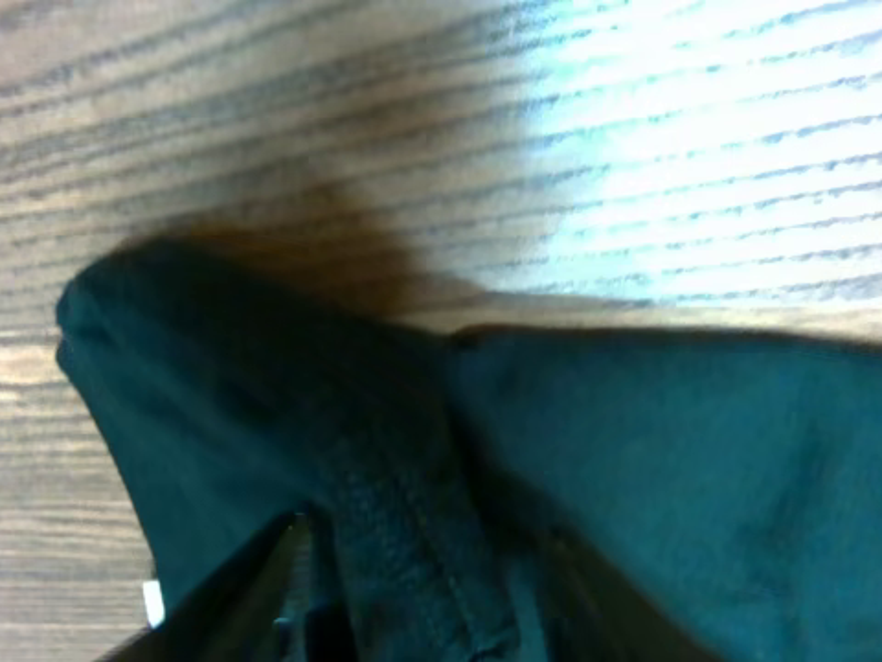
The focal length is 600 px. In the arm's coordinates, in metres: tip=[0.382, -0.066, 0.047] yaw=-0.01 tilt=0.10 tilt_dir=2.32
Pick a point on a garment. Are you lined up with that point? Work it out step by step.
Garment: pixel (763, 475)
Going straight down, the gripper lands at: (431, 468)
Gap right in the picture ≈ 0.078 m
Gap up in the picture ≈ -0.017 m
Picture right, in the arm's axes = (cos(yaw), sin(yaw)) = (cos(-0.01), sin(-0.01)) = (1.000, -0.010)
Picture up, in the arm's axes = (-sin(yaw), cos(yaw)) = (0.010, 1.000)
Move = gap right × picture right + gap up × picture up = 0.078 × (1.000, -0.010) + (-0.017) × (0.010, 1.000) = (0.078, -0.018) m
Goal = tip + move = (0.382, -0.066) + (0.078, -0.018) = (0.460, -0.084) m
Length of the move = √(0.078² + (-0.018)²) = 0.080 m
Lined up (within 0.02 m)? 0.080 ≥ 0.02, so no
